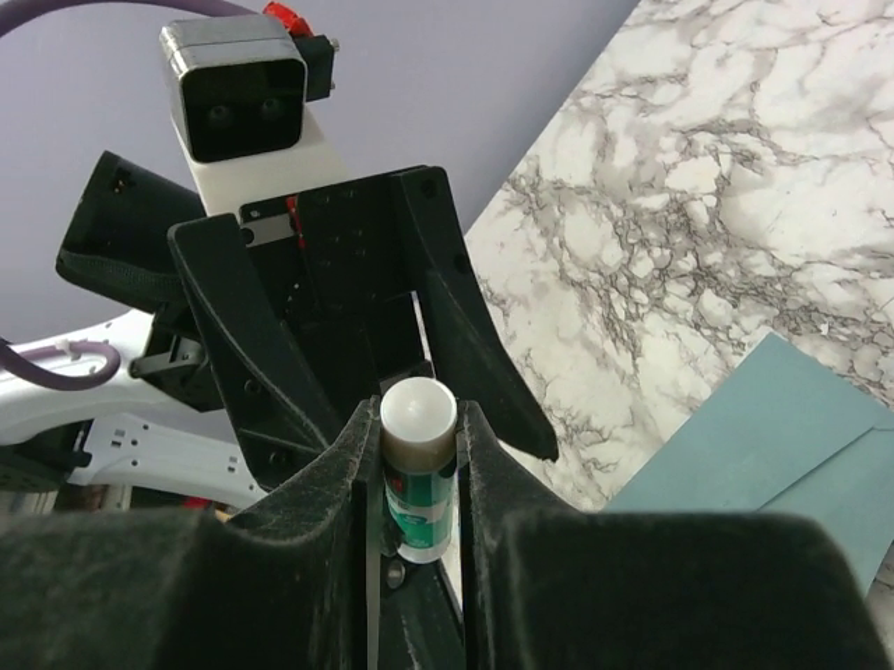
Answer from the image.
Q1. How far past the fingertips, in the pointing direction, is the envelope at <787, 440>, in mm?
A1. 105 millimetres

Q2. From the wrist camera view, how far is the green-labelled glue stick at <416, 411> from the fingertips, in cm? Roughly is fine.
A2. 3 centimetres

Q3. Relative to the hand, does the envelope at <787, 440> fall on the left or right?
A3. right

